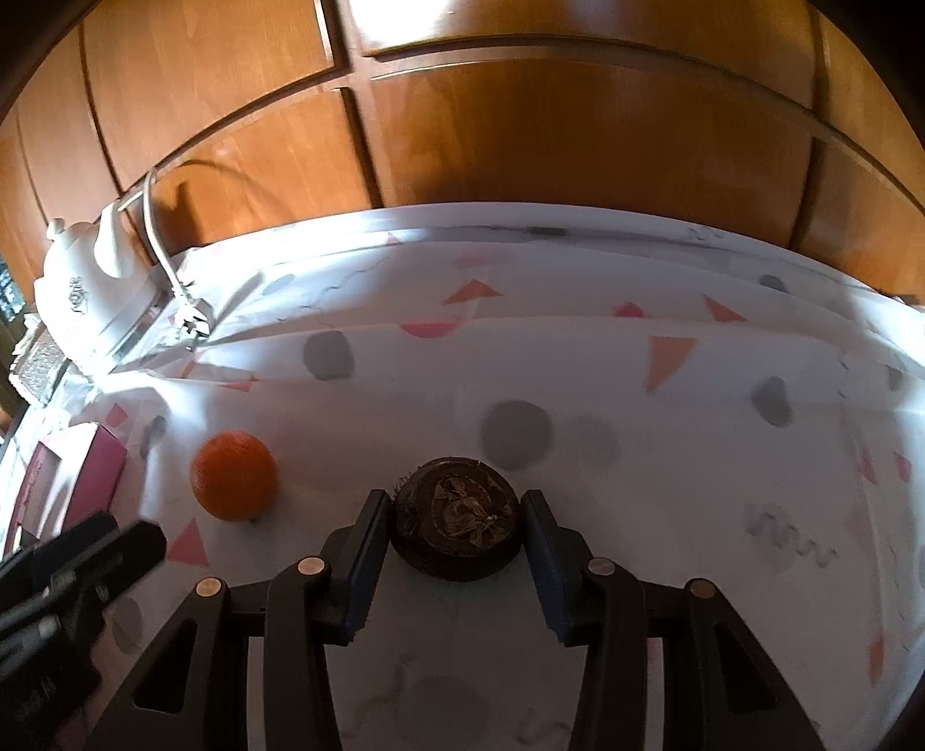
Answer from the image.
Measured side to side, is the dark brown round fruit at (454, 523) larger than 2 centimetres? Answer yes or no.
yes
Q: distance between the dark brown round fruit at (454, 523) and the small orange at (232, 470), in cm? Round it. Leave out the unit.
9
Camera distance of the dark brown round fruit at (454, 523), in cm? Round it. Leave out the unit.
10
i need the depth for the small orange
Give it in cm. Round it. Leave out the unit.
11
